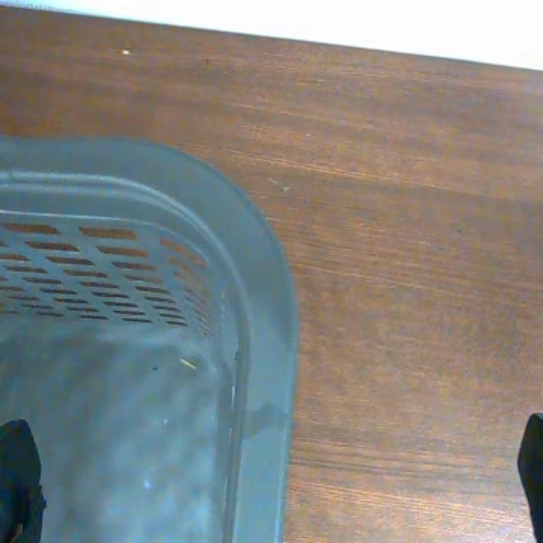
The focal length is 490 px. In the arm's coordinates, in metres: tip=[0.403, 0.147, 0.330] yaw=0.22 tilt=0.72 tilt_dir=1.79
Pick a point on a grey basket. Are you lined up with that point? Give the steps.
Grey basket: pixel (47, 285)
Going straight down, the gripper lands at: (279, 431)
Gap right in the picture ≈ -0.153 m
Gap up in the picture ≈ 0.084 m
Picture right, in the arm's axes = (cos(yaw), sin(yaw)) = (cos(0.22), sin(0.22)) = (0.976, 0.218)
Picture up, in the arm's axes = (-sin(yaw), cos(yaw)) = (-0.218, 0.976)
Move = gap right × picture right + gap up × picture up = -0.153 × (0.976, 0.218) + 0.084 × (-0.218, 0.976) = (-0.168, 0.049) m
New position = tip + move = (0.403, 0.147) + (-0.168, 0.049) = (0.235, 0.196) m
Length of the move = √((-0.168)² + 0.049²) = 0.175 m
Lined up (within 0.02 m)? 0.175 ≥ 0.02, so no
